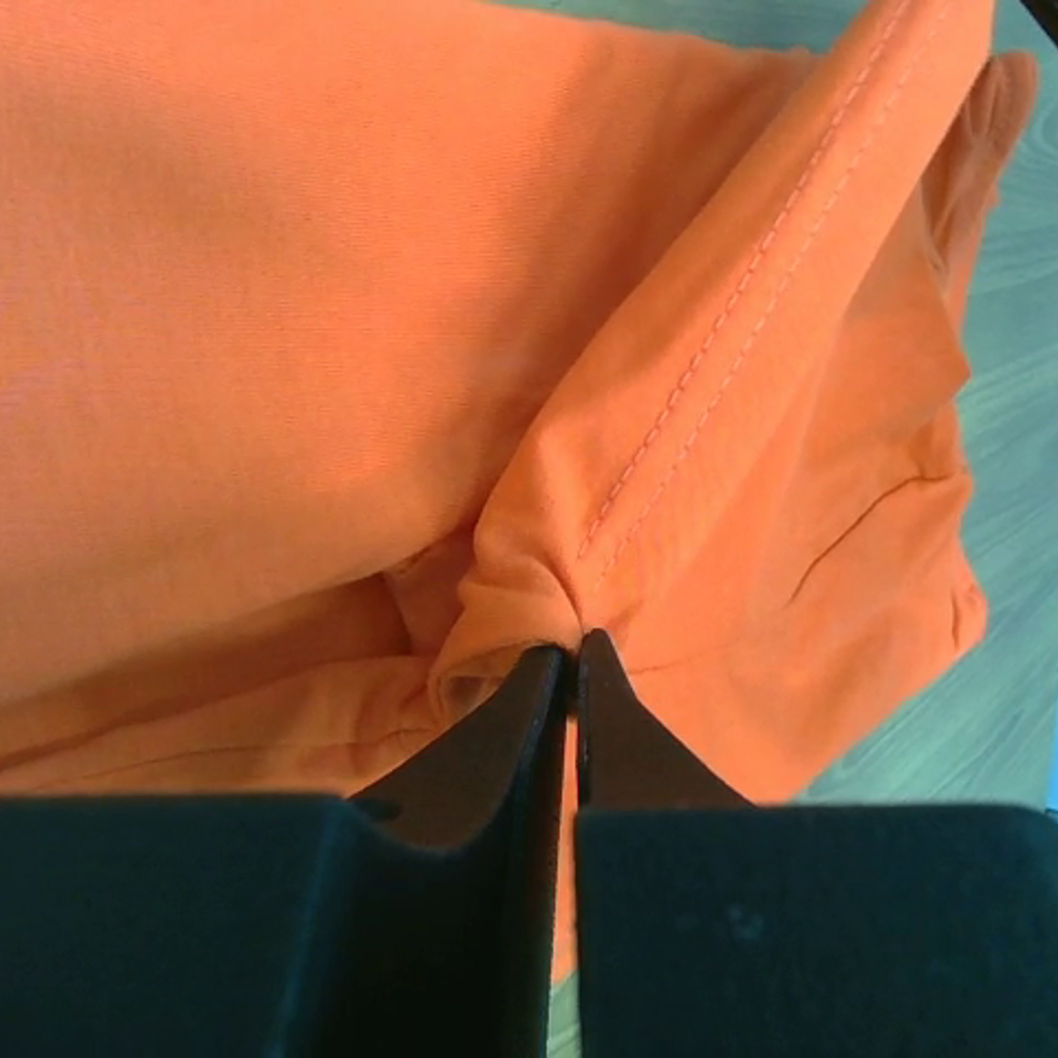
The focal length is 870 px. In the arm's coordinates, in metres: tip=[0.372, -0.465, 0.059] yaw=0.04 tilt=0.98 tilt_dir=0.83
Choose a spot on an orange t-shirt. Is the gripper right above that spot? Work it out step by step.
Orange t-shirt: at (360, 351)
Going straight down, the gripper lands at: (487, 618)
Offset right in the picture ~ -0.021 m
Offset up in the picture ~ 0.050 m
Picture right, in the arm's axes = (cos(yaw), sin(yaw)) = (cos(0.04), sin(0.04)) = (0.999, 0.040)
Picture up, in the arm's axes = (-sin(yaw), cos(yaw)) = (-0.040, 0.999)
Move = offset right * picture right + offset up * picture up = -0.021 * (0.999, 0.040) + 0.050 * (-0.040, 0.999) = (-0.023, 0.049) m
Target = tip + move = (0.372, -0.465) + (-0.023, 0.049) = (0.349, -0.416) m
Distance to move = sqrt((-0.023)**2 + 0.049**2) = 0.054 m
Lined up (within 0.02 m)? 0.054 >= 0.02, so no
